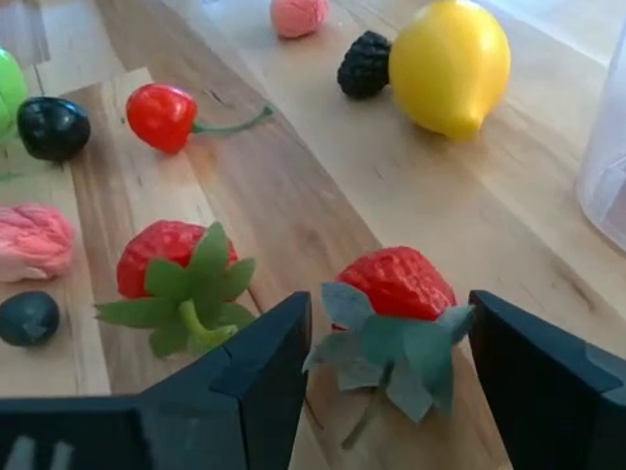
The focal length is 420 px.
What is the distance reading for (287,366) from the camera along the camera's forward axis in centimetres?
8.1

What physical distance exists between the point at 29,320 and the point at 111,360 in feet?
0.082

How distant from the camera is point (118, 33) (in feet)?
0.825

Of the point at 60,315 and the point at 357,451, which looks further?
the point at 60,315

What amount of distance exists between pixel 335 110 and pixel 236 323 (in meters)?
0.104

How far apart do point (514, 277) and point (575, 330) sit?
0.022 m

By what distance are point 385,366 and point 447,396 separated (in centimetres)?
1.6

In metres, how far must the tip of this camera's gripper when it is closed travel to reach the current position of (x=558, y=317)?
0.047

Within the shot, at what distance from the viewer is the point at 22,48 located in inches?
10.00

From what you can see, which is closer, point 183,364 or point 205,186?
point 183,364

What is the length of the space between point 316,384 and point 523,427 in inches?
2.06

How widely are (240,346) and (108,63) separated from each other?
21.2cm

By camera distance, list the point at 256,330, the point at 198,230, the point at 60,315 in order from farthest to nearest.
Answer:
the point at 60,315 → the point at 198,230 → the point at 256,330

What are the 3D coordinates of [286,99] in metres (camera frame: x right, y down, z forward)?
(-0.011, -0.060, 0.190)

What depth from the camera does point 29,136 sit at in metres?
0.173

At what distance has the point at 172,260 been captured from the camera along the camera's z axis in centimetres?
10.7

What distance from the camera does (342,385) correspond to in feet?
0.354

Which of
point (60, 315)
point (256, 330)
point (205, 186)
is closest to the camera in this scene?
point (256, 330)

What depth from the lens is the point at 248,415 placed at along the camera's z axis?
62mm

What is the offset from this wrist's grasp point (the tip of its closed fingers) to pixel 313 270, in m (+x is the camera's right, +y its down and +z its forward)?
(-0.021, -0.007, 0.025)

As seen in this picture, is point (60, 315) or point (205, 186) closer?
point (60, 315)

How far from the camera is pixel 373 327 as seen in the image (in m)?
0.096

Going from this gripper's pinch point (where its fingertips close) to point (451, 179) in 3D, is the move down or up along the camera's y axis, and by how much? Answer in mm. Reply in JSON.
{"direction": "up", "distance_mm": 38}

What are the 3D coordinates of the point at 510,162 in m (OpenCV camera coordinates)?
(0.072, -0.027, 0.149)

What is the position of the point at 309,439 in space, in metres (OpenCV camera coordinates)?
(-0.001, 0.050, 0.104)

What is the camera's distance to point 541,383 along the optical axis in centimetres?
6.9

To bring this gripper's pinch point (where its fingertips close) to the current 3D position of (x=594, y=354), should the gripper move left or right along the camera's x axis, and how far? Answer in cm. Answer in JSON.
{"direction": "right", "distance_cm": 2.6}
